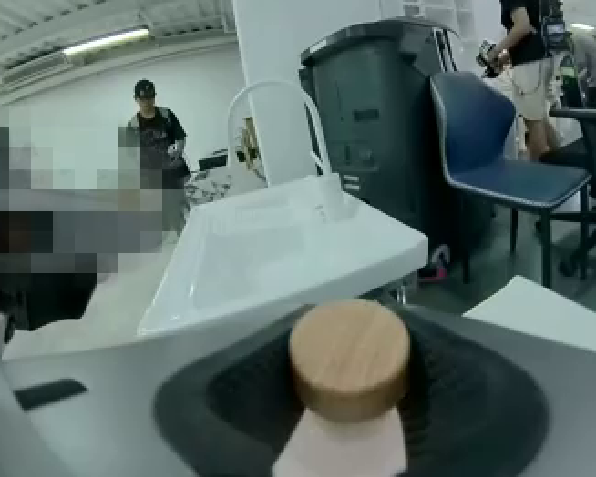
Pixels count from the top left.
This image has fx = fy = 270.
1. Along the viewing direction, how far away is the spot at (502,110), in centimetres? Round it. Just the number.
79
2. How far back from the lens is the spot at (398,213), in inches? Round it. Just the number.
38
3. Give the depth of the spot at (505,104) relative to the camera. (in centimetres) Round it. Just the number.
78
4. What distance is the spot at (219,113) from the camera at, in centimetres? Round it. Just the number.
380
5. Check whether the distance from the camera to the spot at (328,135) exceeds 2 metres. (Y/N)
N
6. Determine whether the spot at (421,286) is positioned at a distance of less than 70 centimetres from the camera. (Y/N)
N
